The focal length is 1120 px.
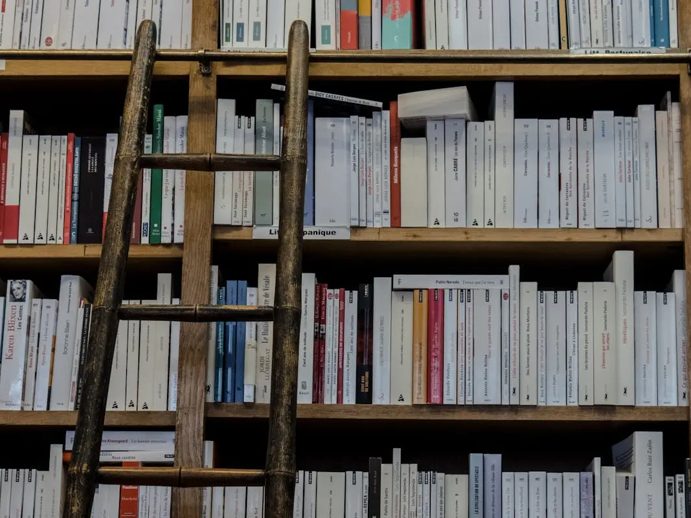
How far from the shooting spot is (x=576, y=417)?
2149 millimetres

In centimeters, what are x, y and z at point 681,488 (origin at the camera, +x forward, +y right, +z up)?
(211, 64, -44)

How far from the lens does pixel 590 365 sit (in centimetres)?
218

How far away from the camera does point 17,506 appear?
217cm

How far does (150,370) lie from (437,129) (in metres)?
0.76

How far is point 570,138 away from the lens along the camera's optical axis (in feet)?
7.52

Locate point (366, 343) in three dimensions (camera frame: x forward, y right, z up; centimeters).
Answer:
(223, 4, -17)

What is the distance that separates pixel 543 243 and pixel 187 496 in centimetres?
86

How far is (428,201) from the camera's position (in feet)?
7.47

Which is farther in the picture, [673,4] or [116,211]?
[673,4]

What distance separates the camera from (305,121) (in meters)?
2.04

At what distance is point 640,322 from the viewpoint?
2.20m

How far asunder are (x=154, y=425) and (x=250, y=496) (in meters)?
0.23

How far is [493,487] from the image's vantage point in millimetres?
2171

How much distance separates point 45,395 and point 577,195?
3.72 feet

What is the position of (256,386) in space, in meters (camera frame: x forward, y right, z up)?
(2.19, -0.17, -0.25)

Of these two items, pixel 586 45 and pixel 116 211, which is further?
pixel 586 45

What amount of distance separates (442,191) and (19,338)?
0.90 metres

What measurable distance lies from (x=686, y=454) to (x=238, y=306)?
0.98 m

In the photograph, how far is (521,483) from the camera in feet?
7.11
